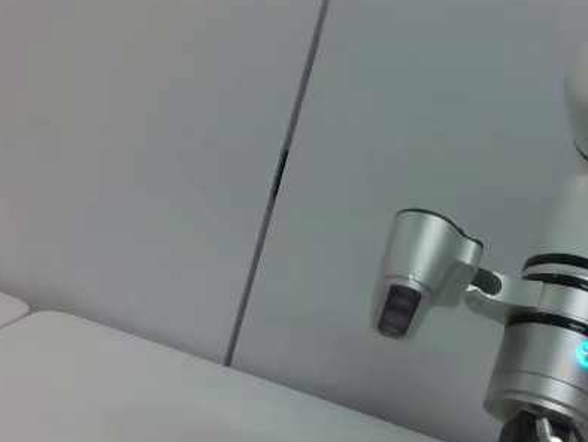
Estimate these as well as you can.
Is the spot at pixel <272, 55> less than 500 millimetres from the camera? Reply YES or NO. NO
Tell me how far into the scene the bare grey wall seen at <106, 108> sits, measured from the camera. 792 millimetres.
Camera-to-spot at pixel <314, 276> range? Roughly 785 millimetres from the viewpoint.
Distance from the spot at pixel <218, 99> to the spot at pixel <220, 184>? roughly 72 millimetres
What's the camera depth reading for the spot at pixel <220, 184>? I'd say 785 millimetres.
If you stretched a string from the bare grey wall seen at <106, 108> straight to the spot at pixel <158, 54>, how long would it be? Somewhere around 67 millimetres.
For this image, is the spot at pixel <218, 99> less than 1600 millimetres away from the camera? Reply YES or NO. YES
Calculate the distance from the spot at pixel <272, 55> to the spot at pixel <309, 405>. Roughly 298 millimetres in a straight line.
